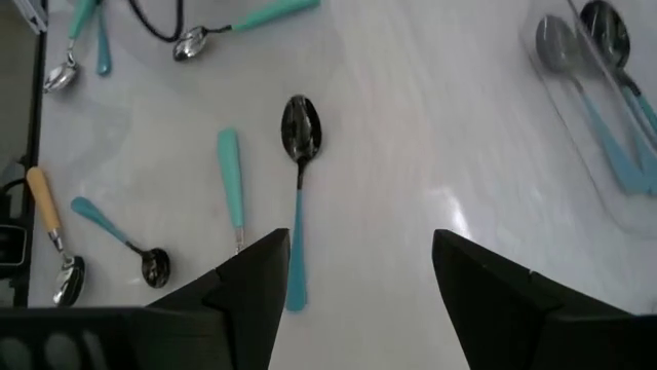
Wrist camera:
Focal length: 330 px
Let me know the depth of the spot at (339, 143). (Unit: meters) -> ~0.335 m
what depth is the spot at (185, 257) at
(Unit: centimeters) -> ~33.3 cm
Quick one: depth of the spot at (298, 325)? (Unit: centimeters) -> ~29.6 cm
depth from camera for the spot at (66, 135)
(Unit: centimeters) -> ~40.6 cm
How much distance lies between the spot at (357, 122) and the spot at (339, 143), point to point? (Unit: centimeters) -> ~2.8 cm
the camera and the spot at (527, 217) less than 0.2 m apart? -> Nope
